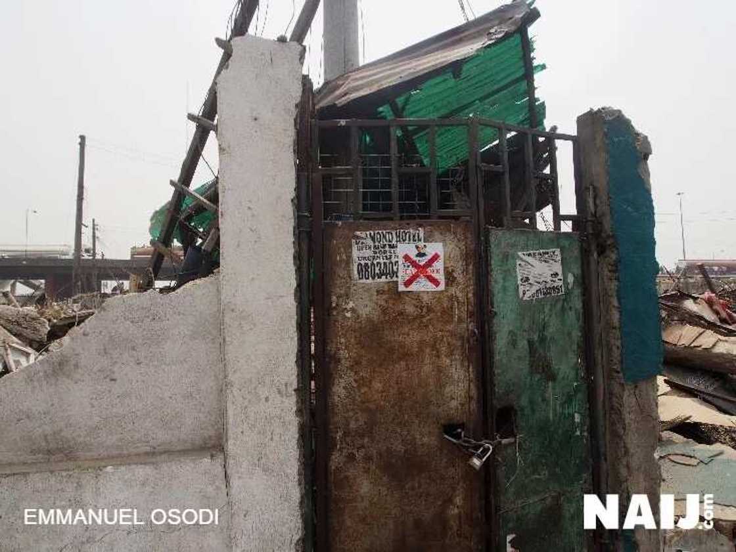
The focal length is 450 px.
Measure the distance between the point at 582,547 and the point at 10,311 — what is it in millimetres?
6985

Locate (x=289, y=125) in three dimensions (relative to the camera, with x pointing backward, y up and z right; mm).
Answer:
(-2592, 875, -455)

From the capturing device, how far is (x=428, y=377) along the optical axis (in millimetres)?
2709

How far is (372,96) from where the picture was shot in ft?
10.7

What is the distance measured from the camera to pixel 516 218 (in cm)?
329

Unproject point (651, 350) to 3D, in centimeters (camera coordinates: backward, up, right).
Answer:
(-318, -53, 201)

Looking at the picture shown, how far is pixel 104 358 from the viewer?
2.57 m

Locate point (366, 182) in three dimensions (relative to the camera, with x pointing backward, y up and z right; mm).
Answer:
(-3619, 754, -13)

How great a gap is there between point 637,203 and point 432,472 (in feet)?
7.63

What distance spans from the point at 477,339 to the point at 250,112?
1.90m

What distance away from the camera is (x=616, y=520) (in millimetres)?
3115

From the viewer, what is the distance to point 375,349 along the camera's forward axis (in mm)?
2676

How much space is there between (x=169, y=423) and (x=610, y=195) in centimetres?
323

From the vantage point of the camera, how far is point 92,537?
247 centimetres

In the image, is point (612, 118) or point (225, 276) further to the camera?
point (612, 118)

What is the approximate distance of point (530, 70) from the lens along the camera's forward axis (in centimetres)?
401

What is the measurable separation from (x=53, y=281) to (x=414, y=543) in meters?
32.5

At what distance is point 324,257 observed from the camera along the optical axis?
8.75 ft

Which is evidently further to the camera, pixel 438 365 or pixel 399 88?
pixel 399 88

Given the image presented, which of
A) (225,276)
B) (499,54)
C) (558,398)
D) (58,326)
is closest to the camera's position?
(225,276)

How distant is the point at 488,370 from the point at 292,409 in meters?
1.20

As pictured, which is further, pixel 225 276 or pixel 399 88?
pixel 399 88

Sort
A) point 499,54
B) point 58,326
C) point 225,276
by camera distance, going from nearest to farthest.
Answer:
point 225,276
point 499,54
point 58,326
